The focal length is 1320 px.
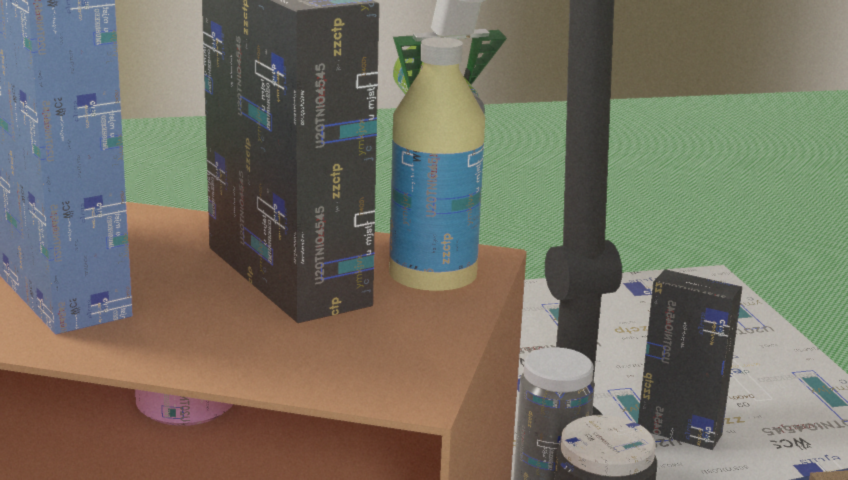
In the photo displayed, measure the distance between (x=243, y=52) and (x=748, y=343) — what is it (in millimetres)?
851

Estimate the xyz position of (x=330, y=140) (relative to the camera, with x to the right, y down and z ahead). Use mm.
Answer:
(-63, -67, 895)

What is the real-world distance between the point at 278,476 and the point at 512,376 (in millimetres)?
208

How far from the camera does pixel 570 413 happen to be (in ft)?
3.91

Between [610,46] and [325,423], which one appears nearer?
[325,423]

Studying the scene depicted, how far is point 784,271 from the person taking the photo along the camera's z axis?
13.471 ft

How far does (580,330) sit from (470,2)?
405 mm

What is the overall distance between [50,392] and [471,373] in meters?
0.42

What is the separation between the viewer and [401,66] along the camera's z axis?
59.56 inches

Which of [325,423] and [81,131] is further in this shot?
[325,423]

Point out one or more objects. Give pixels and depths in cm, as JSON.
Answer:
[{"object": "bottle", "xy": [436, 175], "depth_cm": 95.8}, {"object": "box", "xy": [689, 357], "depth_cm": 131.1}]

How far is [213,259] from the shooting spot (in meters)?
1.03

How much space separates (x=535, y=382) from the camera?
119.3cm

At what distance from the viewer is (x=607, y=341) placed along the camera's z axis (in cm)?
155.4

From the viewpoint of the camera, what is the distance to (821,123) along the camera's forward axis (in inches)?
220.12

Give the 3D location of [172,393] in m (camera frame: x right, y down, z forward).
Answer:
(-0.160, 0.098, 0.843)

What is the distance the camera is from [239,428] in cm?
106.6
